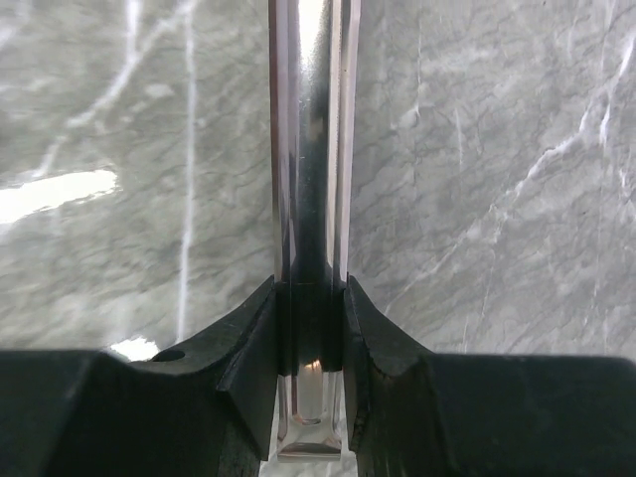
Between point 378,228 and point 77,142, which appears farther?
point 378,228

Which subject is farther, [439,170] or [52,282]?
[439,170]

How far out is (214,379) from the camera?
2.41 inches

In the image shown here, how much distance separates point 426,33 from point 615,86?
0.121 m

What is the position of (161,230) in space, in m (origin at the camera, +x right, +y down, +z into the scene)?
(-0.064, -0.002, 0.152)

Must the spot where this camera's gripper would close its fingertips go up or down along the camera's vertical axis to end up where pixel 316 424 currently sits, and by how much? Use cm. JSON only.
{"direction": "down", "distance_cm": 5.0}

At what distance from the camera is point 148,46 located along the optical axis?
0.469 ft

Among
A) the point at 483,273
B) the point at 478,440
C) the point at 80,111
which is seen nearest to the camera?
the point at 478,440

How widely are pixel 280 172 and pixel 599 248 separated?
0.205 meters

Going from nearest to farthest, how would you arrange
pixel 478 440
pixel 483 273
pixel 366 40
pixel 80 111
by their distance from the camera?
pixel 478 440, pixel 80 111, pixel 366 40, pixel 483 273

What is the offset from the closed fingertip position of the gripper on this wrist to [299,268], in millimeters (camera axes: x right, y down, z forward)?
(-3, -8, -25)

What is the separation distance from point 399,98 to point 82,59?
0.126 m

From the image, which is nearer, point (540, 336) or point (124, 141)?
point (124, 141)

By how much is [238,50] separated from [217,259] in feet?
0.274

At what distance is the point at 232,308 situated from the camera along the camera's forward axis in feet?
0.539

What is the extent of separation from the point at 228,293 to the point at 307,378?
0.052m

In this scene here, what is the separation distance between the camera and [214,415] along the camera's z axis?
59 millimetres

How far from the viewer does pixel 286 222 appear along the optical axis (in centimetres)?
12.2

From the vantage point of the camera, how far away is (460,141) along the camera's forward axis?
0.618 ft

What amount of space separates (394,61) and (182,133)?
96 millimetres

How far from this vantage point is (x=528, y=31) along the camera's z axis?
0.193 metres

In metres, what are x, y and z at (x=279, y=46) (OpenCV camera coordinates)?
(-0.013, -0.053, 0.108)

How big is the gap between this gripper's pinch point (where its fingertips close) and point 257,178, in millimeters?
49

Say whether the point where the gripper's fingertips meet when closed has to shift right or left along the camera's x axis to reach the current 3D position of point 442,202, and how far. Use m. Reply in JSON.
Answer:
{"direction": "right", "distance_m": 0.062}

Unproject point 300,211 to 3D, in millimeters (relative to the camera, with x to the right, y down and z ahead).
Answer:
(-8, -8, 119)

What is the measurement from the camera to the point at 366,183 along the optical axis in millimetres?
176

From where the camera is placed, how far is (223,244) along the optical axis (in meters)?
0.160
